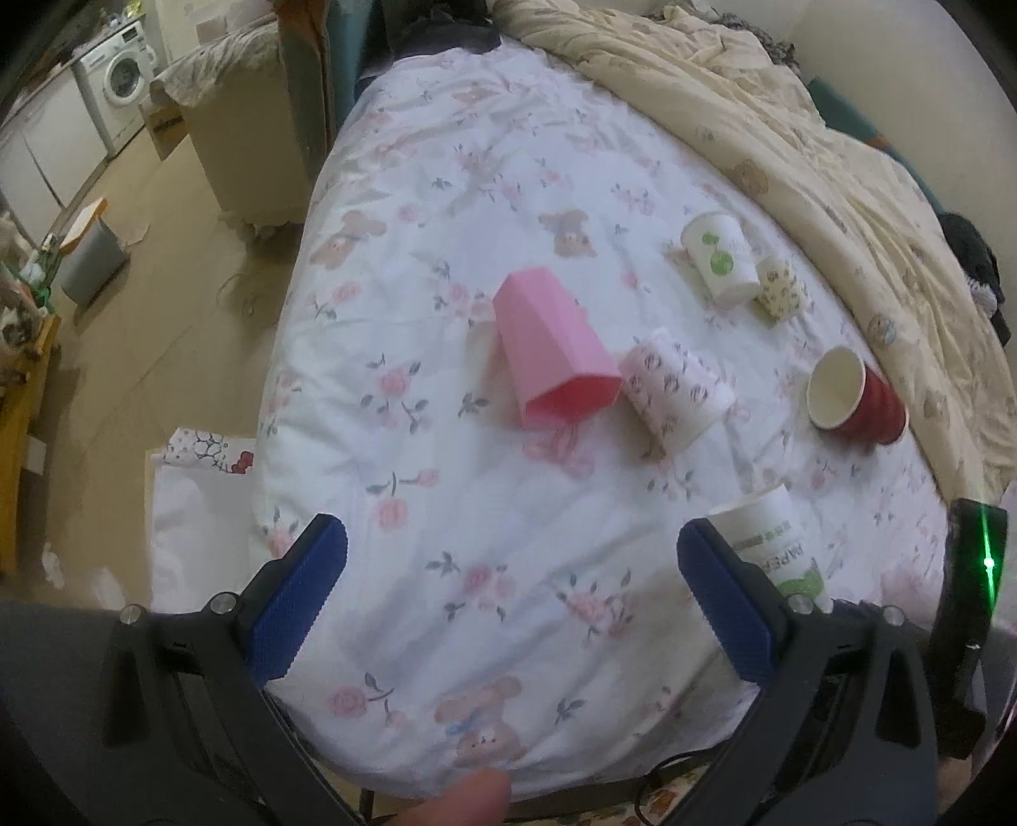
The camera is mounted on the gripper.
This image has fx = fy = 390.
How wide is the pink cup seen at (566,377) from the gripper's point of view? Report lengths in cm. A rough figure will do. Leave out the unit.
6
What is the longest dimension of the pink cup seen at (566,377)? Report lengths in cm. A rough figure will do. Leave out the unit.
11
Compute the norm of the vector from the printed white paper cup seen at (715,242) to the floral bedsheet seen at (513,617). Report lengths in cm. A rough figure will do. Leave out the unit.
36
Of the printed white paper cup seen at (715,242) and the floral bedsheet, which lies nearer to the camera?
floral bedsheet
